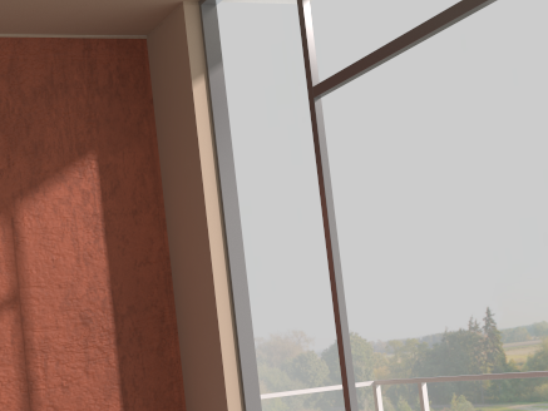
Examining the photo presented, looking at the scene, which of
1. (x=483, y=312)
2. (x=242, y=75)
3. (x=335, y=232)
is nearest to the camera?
(x=335, y=232)

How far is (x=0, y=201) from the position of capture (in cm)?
583

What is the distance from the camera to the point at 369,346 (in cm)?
2238

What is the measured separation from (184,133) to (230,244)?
0.67m

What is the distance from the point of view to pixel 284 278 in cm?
2293

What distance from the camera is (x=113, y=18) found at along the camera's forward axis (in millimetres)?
5981

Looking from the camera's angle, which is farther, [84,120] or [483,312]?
[483,312]

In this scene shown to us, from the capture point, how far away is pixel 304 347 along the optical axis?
2268 cm

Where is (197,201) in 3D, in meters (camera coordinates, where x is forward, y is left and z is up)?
(5.80, 0.40, 0.02)

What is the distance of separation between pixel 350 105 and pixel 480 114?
2598 mm

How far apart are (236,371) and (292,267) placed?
56.8 ft

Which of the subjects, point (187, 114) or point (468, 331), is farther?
point (468, 331)

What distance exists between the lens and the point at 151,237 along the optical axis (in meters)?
6.17

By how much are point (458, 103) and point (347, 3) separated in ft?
10.2

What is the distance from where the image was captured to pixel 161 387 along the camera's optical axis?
6.04 metres

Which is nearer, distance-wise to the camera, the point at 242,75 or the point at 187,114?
the point at 187,114

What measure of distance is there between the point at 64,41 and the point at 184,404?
2.11 metres

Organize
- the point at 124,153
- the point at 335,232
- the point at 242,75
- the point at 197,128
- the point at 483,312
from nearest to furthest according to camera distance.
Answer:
the point at 335,232 → the point at 197,128 → the point at 124,153 → the point at 483,312 → the point at 242,75

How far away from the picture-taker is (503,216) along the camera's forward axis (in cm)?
2205

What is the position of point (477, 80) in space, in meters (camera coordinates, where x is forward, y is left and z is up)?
(22.46, -3.98, 2.44)

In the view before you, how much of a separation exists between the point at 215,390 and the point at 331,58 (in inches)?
709

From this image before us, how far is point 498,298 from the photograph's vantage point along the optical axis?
862 inches

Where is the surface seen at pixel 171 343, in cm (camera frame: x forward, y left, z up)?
(611, 57, -77)
